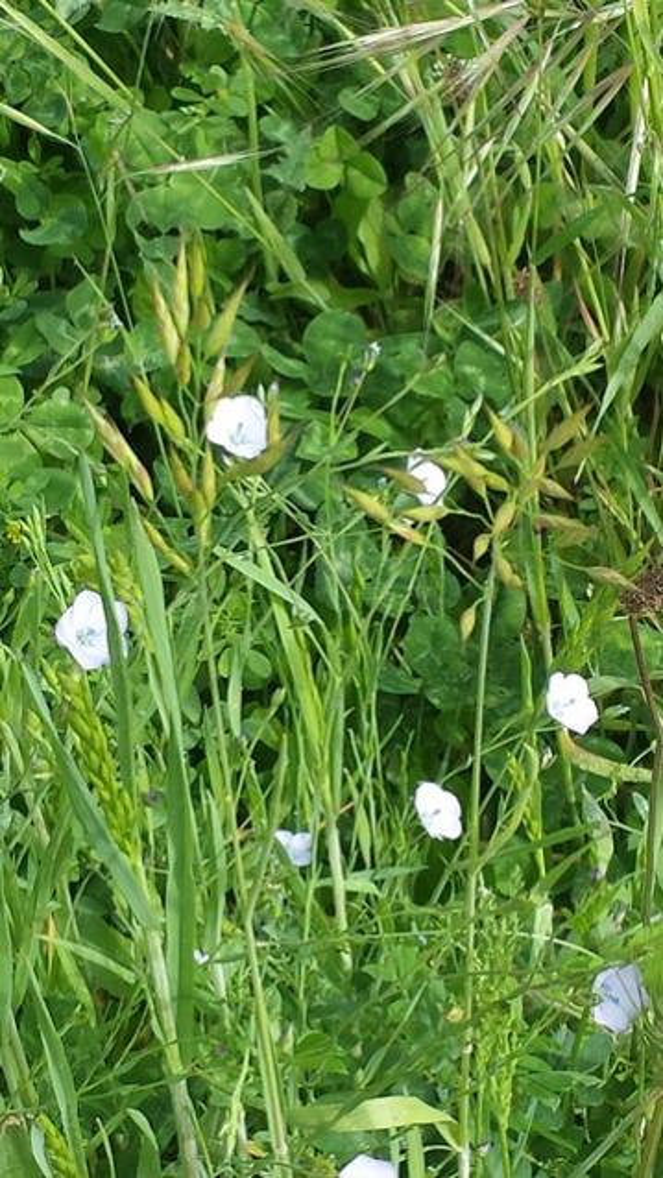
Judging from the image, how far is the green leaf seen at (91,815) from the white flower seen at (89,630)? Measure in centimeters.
11.1 cm
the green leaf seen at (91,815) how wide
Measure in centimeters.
0.6 cm
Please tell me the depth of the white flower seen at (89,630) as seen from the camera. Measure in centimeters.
75.3 cm
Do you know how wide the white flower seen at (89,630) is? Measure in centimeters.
2.1 cm
